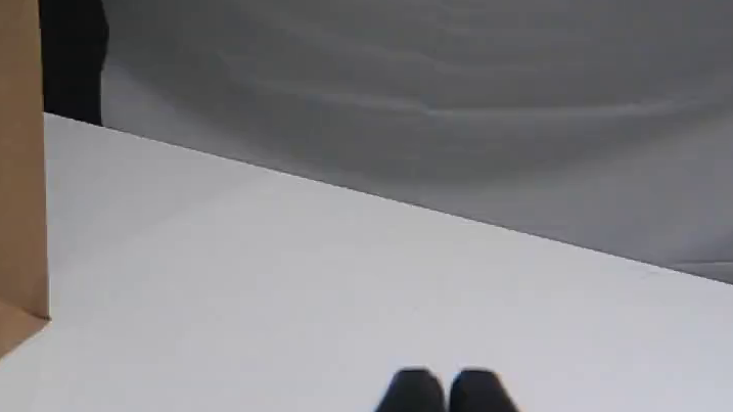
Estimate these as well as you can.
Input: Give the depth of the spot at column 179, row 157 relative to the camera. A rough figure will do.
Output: Roughly 70cm
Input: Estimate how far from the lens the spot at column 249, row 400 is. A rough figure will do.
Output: Roughly 46cm
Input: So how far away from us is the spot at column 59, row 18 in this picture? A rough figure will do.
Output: Roughly 76cm
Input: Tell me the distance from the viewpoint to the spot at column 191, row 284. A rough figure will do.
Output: Roughly 54cm
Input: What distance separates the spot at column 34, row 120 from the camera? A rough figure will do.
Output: Roughly 43cm
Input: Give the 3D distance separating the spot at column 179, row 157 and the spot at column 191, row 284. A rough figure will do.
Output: Roughly 18cm
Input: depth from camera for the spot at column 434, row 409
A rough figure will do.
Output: Roughly 10cm
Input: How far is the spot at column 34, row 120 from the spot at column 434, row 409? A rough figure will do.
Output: Roughly 37cm
